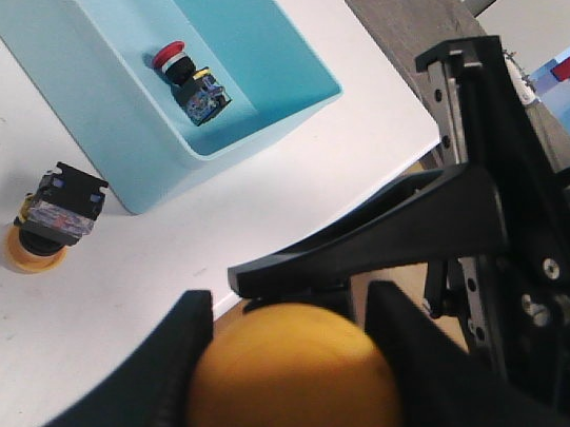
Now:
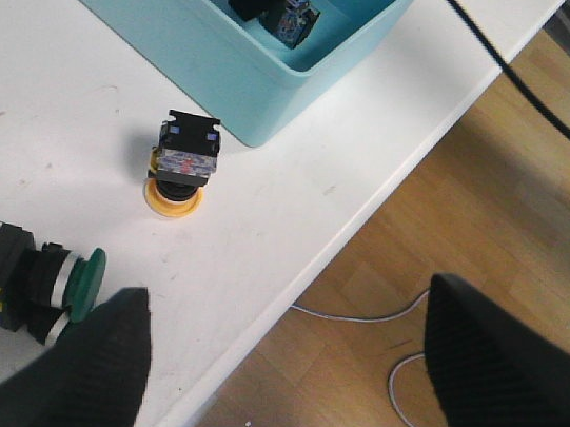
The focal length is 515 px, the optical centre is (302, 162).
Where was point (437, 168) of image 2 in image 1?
hidden
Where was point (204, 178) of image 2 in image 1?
[75, 238]
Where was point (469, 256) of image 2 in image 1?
hidden
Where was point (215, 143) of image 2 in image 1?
[97, 206]
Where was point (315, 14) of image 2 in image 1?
[226, 100]
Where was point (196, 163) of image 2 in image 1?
[71, 222]
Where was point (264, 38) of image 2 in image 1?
[173, 109]
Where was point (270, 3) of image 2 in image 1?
[186, 79]
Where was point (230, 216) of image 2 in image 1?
[90, 281]
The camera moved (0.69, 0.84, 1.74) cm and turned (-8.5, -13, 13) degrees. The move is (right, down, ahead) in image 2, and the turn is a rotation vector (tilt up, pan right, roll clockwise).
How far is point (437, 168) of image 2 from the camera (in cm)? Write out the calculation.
In image 1: hidden, so can't triangulate
Estimated depth ≈ 154.5 cm
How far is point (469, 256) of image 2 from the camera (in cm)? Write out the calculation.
In image 1: hidden, so can't triangulate
Estimated depth ≈ 141.3 cm
